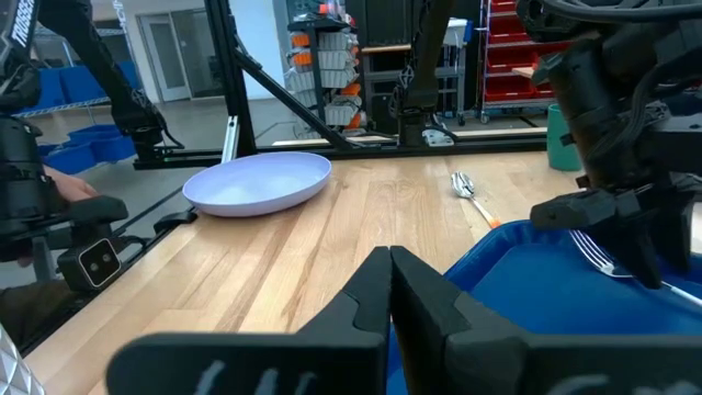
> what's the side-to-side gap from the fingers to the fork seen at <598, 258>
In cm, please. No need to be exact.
right: 22
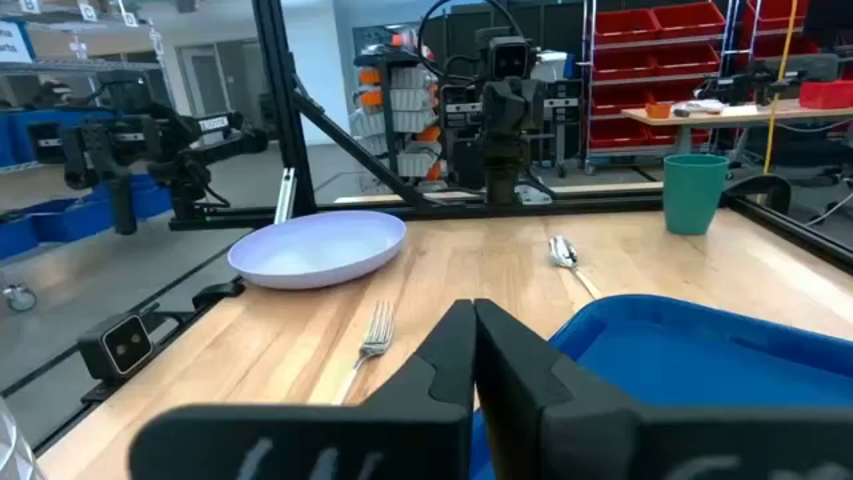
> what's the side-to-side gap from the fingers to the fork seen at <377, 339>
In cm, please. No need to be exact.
left: 6
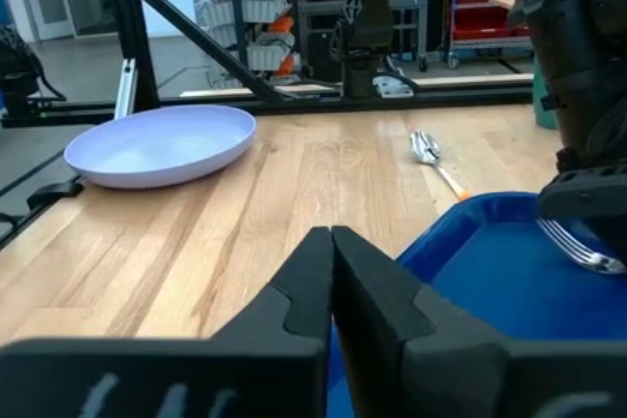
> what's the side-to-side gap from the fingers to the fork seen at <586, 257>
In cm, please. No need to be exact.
right: 21
